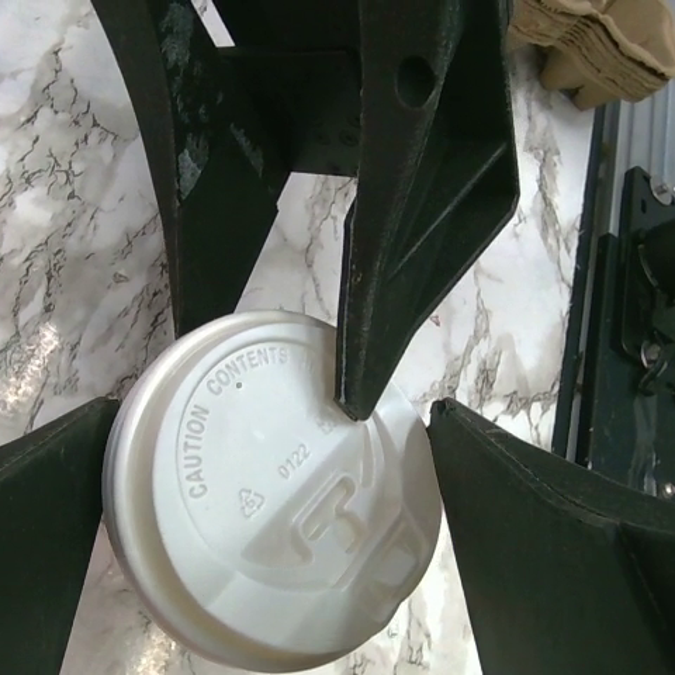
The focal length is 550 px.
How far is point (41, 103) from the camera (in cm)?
25.2
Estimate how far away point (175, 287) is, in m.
0.162
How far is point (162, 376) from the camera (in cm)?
13.0
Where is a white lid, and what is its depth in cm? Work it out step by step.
Position in the image: (272, 521)
Edge pixels: (142, 379), (393, 614)
Apparent span = √((393 − 142)² + (614 − 379)²) = 344 px
Physical span ≈ 8.0 cm
Distance = focal length × physical span ÷ apparent span = 550 × 8.0 ÷ 344 = 12.8 cm
